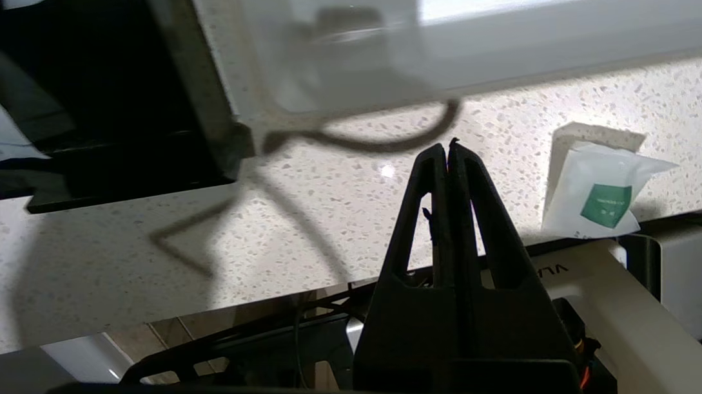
Tell me how far into the scene the white packet sits, measured from the camera.
[a] 0.135 meters
[b] 0.257 meters
Answer:
[b] 0.257 meters
Quick check: width of the green square in metres?
Answer:
0.024 meters
How far apart are the white packet seen at column 605, row 173 and the green square seen at column 608, row 201 in real space, point to point in metres?
Answer:
0.017 meters
From the camera, how far is the green square?
[a] 0.255 meters
[b] 0.375 meters
[c] 0.174 meters
Answer:
[a] 0.255 meters
